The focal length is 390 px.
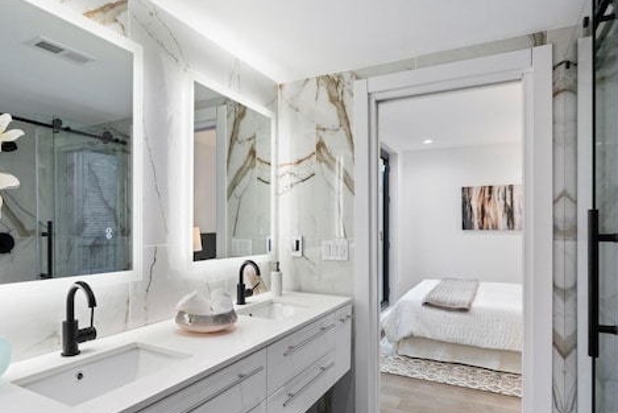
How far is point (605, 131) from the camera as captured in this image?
1532 millimetres

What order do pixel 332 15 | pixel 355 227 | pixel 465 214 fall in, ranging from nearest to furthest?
pixel 332 15, pixel 355 227, pixel 465 214

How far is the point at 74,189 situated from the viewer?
136 cm

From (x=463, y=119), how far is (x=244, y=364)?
12.8ft

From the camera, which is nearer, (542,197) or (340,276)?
(542,197)

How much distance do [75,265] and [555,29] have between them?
2394 mm

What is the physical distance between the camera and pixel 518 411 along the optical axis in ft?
8.98

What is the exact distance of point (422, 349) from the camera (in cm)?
369

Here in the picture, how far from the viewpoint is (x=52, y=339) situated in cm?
125

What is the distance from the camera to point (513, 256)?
544 cm

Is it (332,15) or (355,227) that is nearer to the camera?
(332,15)

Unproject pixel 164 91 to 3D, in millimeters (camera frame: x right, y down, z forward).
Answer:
(-655, -512, 1741)

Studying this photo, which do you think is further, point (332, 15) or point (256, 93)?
point (256, 93)

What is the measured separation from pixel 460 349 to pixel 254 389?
2.79 metres

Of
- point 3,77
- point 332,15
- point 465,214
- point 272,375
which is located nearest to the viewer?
point 3,77

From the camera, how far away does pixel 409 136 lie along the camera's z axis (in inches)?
202

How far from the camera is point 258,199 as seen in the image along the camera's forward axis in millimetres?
2429

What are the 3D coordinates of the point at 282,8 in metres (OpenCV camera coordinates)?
(-0.12, -0.89, 1.80)

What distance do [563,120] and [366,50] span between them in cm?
105

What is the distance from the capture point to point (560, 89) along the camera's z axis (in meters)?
1.96

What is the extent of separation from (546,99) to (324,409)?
84.0 inches

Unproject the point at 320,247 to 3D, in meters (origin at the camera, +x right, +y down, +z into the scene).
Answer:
(0.07, 0.27, 2.48)

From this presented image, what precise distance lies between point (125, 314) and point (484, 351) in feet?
10.4
